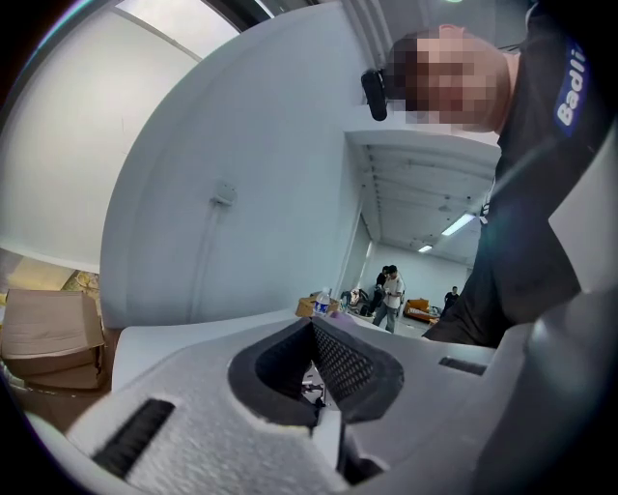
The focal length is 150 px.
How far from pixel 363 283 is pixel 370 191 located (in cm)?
305.5

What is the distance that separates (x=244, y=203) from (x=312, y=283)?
3.167 ft

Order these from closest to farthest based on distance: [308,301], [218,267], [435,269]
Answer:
[218,267] → [308,301] → [435,269]

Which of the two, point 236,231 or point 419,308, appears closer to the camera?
point 236,231

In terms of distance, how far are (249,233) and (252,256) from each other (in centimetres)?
12.0

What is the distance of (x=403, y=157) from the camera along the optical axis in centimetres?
141.4

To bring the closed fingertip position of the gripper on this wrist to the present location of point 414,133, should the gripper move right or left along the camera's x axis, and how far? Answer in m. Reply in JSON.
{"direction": "right", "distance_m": 0.889}

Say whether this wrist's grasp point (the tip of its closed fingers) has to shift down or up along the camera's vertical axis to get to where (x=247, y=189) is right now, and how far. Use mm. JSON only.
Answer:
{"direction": "up", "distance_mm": 305}

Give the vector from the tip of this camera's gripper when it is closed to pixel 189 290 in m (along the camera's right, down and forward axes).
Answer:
(-0.466, 0.116, 0.341)

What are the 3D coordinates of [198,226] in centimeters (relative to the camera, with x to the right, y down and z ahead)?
(-40.3, -7.0, 45.0)

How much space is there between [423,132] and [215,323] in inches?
73.40

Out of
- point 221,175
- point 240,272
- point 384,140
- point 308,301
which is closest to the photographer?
point 221,175

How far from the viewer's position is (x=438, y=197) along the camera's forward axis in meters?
1.75

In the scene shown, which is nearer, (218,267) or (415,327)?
(218,267)

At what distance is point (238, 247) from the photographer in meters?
0.62

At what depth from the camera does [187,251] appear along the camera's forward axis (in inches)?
16.92

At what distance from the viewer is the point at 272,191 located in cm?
71.2

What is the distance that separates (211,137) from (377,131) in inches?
51.91

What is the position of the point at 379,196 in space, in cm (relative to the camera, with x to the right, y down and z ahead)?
(127.7, -90.1, 243.0)

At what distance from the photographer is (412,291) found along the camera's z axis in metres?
3.91

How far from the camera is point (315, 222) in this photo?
44.65 inches

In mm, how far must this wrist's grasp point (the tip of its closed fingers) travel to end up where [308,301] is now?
703

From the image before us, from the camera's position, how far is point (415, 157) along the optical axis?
132.3 cm

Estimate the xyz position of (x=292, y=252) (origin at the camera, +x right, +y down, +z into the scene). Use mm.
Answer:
(-119, 45, 970)

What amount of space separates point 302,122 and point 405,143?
986 mm

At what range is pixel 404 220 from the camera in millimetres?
2922

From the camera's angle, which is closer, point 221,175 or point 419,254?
point 221,175
